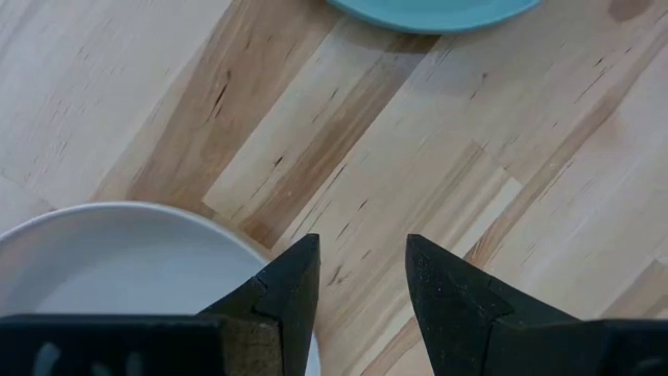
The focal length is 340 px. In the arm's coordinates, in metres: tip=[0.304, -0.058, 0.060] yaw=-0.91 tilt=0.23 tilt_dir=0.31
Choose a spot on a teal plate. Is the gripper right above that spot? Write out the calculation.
Teal plate: at (413, 16)
Going straight down, the gripper lands at: (345, 209)
Gap right in the image ~ 0.031 m
Gap up in the image ~ 0.094 m
Image right, in the arm's axes = (cos(yaw), sin(yaw)) = (cos(-0.91), sin(-0.91)) = (0.614, -0.790)
Image up, in the arm's axes = (-sin(yaw), cos(yaw)) = (0.790, 0.614)
Move = gap right * image right + gap up * image up = 0.031 * (0.614, -0.790) + 0.094 * (0.790, 0.614) = (0.093, 0.033) m
Goal = tip + move = (0.304, -0.058) + (0.093, 0.033) = (0.397, -0.025) m
Length of the move = sqrt(0.093**2 + 0.033**2) = 0.099 m
Lined up (within 0.02 m)? 0.099 >= 0.02, so no
